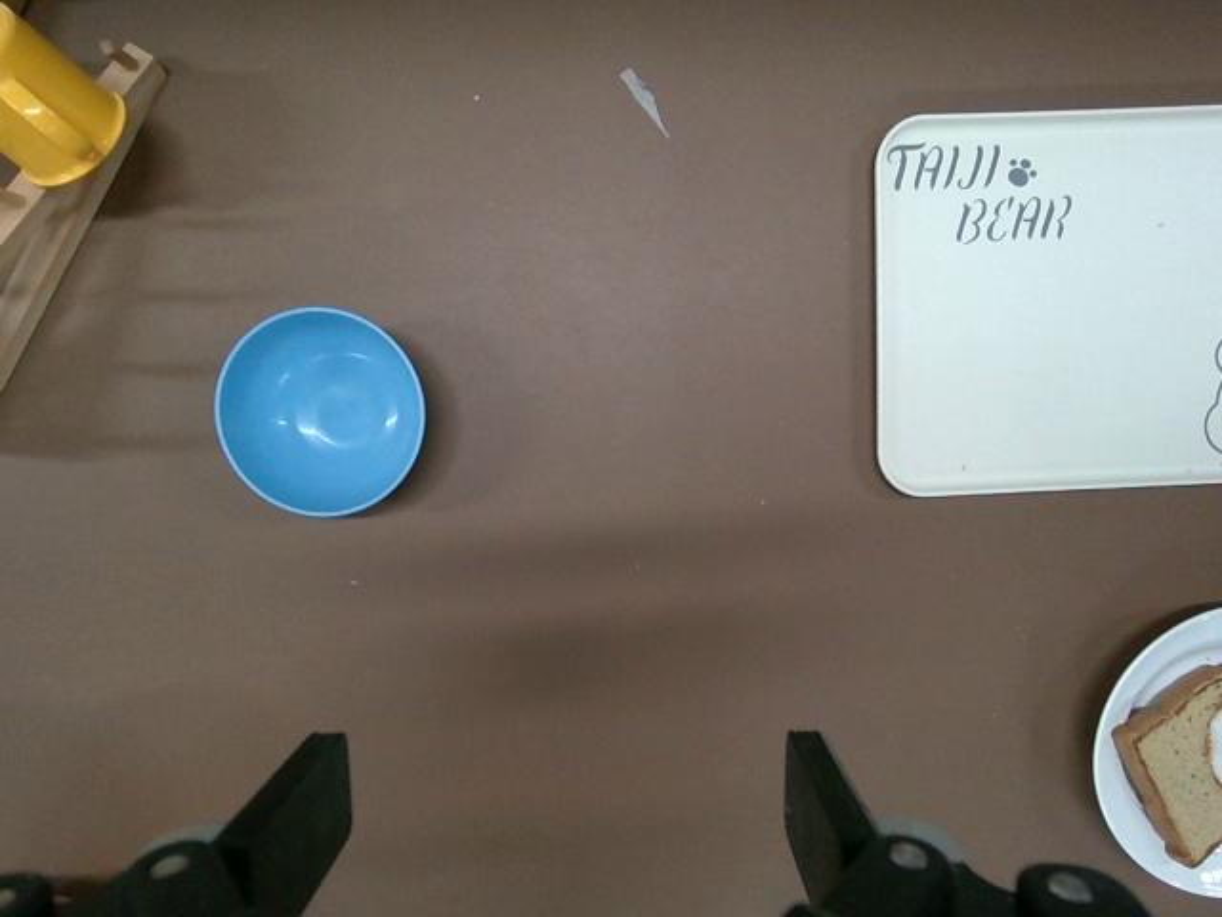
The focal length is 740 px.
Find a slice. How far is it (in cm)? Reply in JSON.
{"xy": [1165, 744], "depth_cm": 52.5}
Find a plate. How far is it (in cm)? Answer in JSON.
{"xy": [1190, 644], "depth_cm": 53.5}
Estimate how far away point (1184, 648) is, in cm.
53.7
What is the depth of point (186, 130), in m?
0.501
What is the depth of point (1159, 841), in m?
0.546
